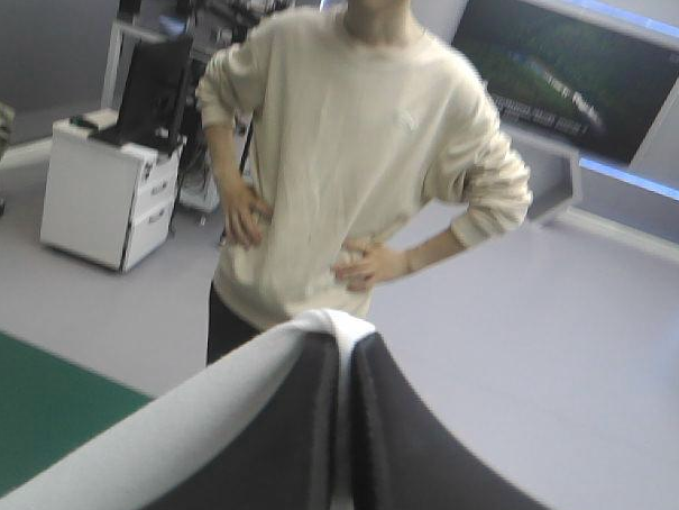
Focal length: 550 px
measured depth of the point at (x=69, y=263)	246 cm
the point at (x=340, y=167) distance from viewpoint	98 cm
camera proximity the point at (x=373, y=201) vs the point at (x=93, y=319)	the point at (x=373, y=201)
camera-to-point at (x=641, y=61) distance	463 cm
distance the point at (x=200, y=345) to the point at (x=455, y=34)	378 cm
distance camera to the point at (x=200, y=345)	225 cm
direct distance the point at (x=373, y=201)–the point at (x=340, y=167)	9 cm
